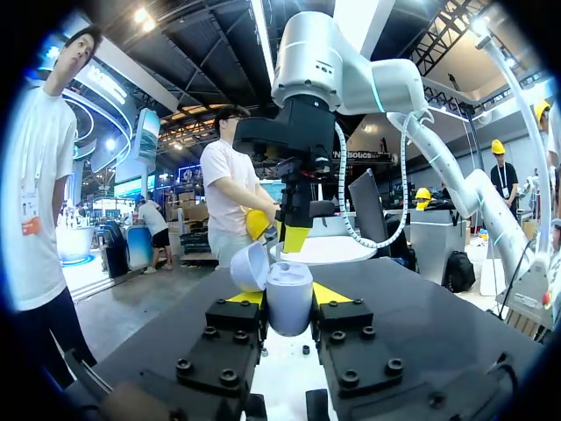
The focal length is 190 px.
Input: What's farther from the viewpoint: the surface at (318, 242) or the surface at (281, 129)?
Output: The surface at (318, 242)
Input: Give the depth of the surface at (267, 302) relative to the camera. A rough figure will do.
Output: 10 cm
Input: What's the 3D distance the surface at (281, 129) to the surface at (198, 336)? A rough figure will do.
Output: 34 cm
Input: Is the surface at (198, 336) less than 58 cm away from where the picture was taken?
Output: Yes
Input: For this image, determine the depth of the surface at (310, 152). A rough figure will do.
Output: 19 cm
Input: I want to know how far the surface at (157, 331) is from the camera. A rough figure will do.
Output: 22 cm
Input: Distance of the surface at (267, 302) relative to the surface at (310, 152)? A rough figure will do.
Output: 15 cm
